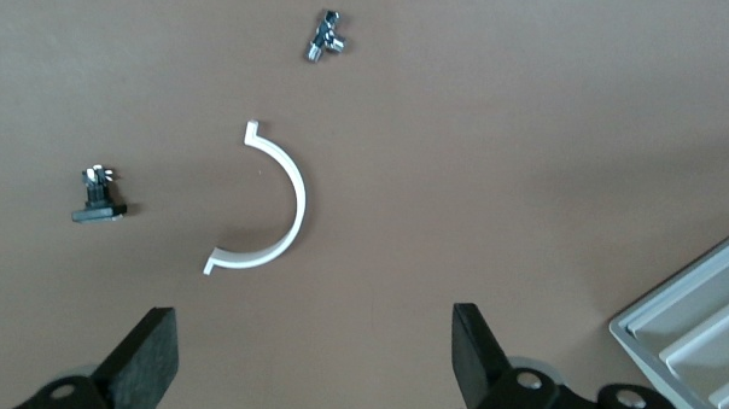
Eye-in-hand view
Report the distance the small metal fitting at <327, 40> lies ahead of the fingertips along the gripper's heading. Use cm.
37.5cm
